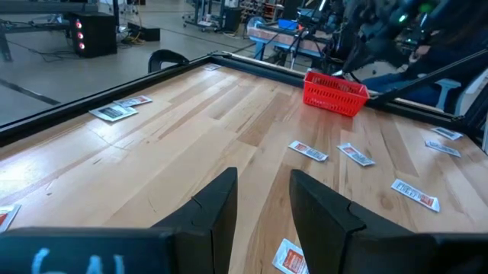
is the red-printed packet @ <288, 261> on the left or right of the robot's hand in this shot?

right

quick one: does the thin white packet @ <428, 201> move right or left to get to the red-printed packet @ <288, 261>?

left

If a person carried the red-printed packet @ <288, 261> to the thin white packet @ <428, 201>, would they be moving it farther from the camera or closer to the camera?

farther

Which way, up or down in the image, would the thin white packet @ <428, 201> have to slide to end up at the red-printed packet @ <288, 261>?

down

